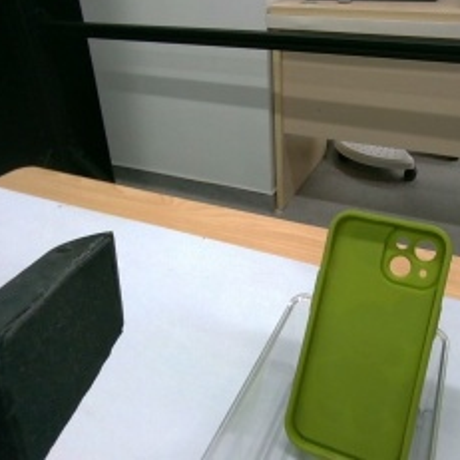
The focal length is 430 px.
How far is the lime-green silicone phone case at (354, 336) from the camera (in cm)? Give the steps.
Real size: about 7.3 cm
Opposite edges: (309, 326), (428, 352)
Apparent size = sqrt((428 - 309)^2 + (352 - 326)^2) = 122 px
Depth = focal length * real size / apparent size = 430 * 7.3 / 122 = 25.7 cm
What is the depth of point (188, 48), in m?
1.503
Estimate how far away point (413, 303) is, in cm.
26.3
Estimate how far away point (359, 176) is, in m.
1.974
